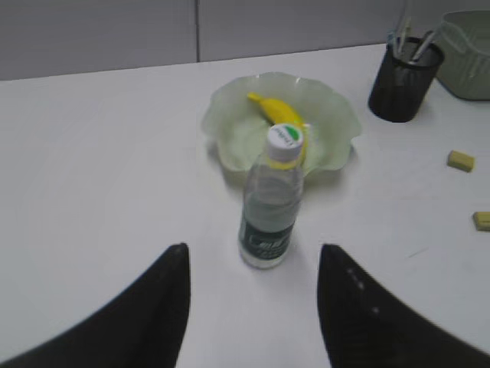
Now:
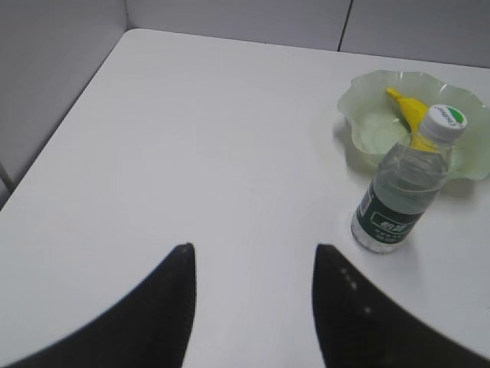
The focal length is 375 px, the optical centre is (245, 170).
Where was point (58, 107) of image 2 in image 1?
out of view
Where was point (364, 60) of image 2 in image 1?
[223, 65]
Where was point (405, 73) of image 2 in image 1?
[261, 75]
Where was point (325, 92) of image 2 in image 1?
[190, 109]
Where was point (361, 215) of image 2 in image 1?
[242, 238]
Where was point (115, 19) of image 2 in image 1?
out of view
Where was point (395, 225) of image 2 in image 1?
[272, 242]
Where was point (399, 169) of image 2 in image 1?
[260, 191]
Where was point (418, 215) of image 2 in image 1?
[289, 227]
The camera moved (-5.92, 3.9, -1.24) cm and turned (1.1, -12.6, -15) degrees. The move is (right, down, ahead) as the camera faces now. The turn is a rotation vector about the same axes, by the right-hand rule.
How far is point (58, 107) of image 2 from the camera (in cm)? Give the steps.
Same point in image 1: out of view, so can't triangulate
Depth ≈ 51.0 cm
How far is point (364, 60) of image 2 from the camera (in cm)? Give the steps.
Same point in image 1: (223, 65)
Lens distortion: small
Without the rotation = (223, 65) rotated by (-1.1, 12.6, 15) degrees = (333, 79)
Disparity in x = 333 − 364 = -31 px
Pixels from centre = 333 − 245 = 88 px
Depth = (focal length × move right − pixels from centre × move ahead) / disparity = (375 × (-5.92) − 88 × (-1.24)) / (-31) = (-2220 − (-109.12)) / (-31) = -2110.88 / (-31) = 68.1 cm
